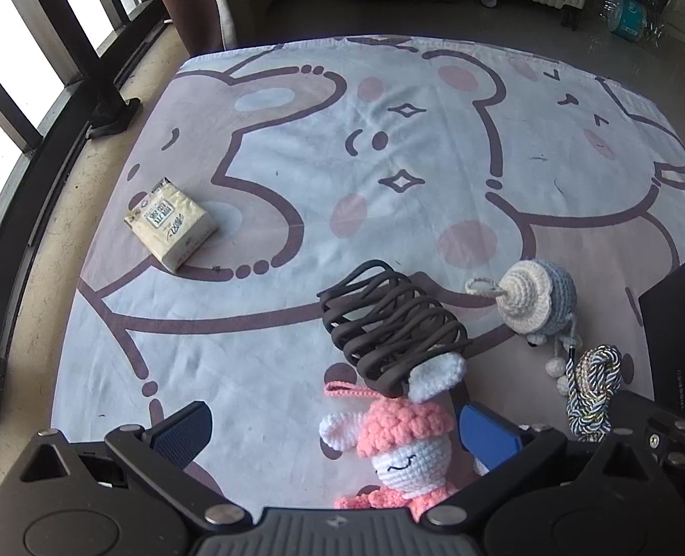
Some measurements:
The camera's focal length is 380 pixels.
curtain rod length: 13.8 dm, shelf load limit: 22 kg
Prompt: From this vantage point, how far off is the tissue pack located at 170,222? (in centimeters)
Response: 27.9 cm

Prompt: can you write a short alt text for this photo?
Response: a robot gripper hovers over a table with a cartoon-print cloth, crocheted toys, a dark coiled object and a small packet.

Prompt: How far into the scene is point 147,156, counting from the camera? (in centimeters)
Response: 36.0 cm

Prompt: Does point 487,429 fall at a range of less than 6 cm from the camera? Answer yes or no.
Response: no

Prompt: From this vantage point, how far off is the cartoon-print sheet located at 387,151? (in centimeters)
Response: 32.4 cm

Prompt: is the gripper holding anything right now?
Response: no, it doesn't seem to be gripping anything

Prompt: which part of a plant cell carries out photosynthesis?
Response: the chloroplast

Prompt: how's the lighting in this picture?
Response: it looks like daylight coming from the left, with the far background fairly dim.

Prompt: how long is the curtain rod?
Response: the curtain rod is 13.8 dm long.

